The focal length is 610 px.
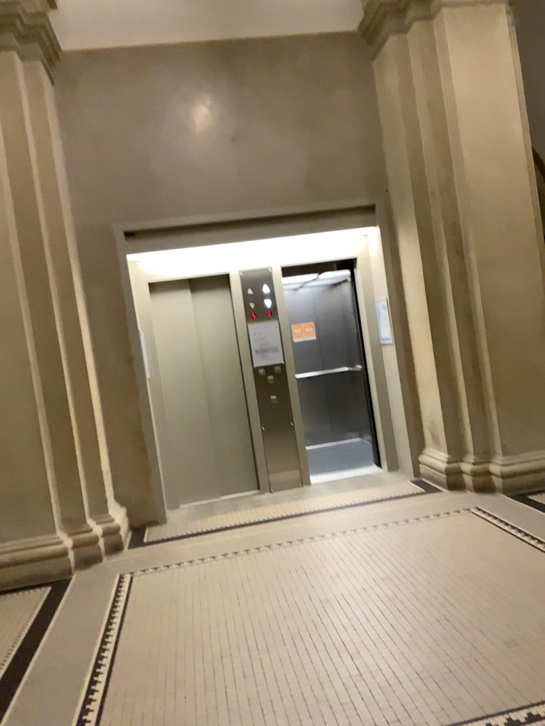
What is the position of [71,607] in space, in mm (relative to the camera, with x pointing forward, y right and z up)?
(3688, -1221, -1536)

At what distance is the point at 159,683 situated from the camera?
266 cm

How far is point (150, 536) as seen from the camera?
490 cm

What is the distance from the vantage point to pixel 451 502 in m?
4.62

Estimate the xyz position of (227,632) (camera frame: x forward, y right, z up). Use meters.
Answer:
(3.11, -0.23, -1.43)

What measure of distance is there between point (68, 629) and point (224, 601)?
879 mm

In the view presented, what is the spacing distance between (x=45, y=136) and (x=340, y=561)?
153 inches

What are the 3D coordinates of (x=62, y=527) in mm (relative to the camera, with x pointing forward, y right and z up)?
(4609, -1590, -1315)

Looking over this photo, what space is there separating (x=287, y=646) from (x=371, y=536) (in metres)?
1.52

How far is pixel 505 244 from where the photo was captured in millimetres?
4930

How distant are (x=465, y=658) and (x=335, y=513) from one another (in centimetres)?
231

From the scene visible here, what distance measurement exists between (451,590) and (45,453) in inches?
118

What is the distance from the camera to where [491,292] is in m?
4.94

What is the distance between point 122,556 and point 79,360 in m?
1.55

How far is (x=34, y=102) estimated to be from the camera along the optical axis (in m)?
4.72

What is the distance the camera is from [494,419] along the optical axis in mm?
4934

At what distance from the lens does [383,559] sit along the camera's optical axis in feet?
12.5

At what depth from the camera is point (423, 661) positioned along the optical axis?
2602 mm
